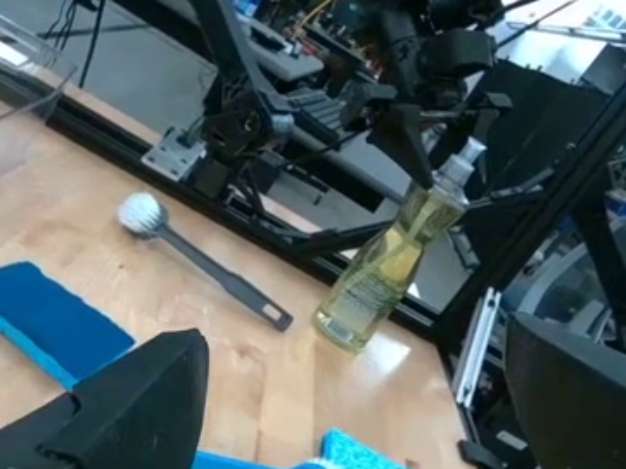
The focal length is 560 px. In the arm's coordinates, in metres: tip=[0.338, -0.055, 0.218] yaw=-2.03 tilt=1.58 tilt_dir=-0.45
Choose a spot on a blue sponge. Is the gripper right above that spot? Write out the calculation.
Blue sponge: pixel (64, 334)
Where the gripper would land: below the picture
Gap right in the picture ≈ -0.071 m
Gap up in the picture ≈ 0.229 m
Picture right, in the arm's axes = (cos(yaw), sin(yaw)) = (cos(-2.03), sin(-2.03)) = (-0.443, -0.896)
Picture up, in the arm's axes = (-sin(yaw), cos(yaw)) = (0.896, -0.443)
Move = gap right × picture right + gap up × picture up = -0.071 × (-0.443, -0.896) + 0.229 × (0.896, -0.443) = (0.237, -0.038) m
Target = tip + move = (0.338, -0.055) + (0.237, -0.038) = (0.575, -0.093) m
Length of the move = √(0.237² + (-0.038)²) = 0.240 m
Lined up (within 0.02 m)? 0.240 ≥ 0.02, so no
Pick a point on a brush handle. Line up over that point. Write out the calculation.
Brush handle: pixel (246, 293)
Where the gripper would land: below the picture
Gap right in the picture ≈ 0.043 m
Gap up in the picture ≈ 0.404 m
Picture right, in the arm's axes = (cos(yaw), sin(yaw)) = (cos(-2.03), sin(-2.03)) = (-0.443, -0.896)
Picture up, in the arm's axes = (-sin(yaw), cos(yaw)) = (0.896, -0.443)
Move = gap right × picture right + gap up × picture up = 0.043 × (-0.443, -0.896) + 0.404 × (0.896, -0.443) = (0.343, -0.218) m
Target = tip + move = (0.338, -0.055) + (0.343, -0.218) = (0.681, -0.273) m
Length of the move = √(0.343² + (-0.218)²) = 0.406 m
Lined up before the move (within 0.02 m)? 0.406 ≥ 0.02, so no
